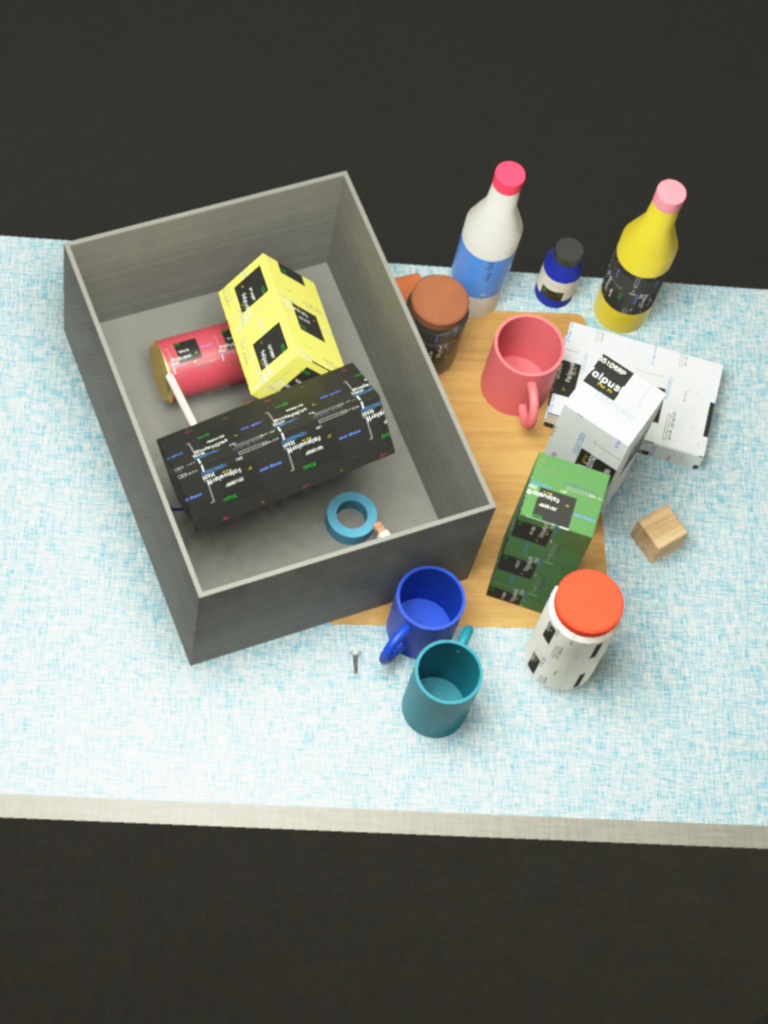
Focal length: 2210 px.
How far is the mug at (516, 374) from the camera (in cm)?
236.2
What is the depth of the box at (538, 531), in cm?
209.9
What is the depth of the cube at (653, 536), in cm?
230.2
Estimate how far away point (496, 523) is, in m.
2.29
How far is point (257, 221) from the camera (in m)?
2.27
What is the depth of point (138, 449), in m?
2.11
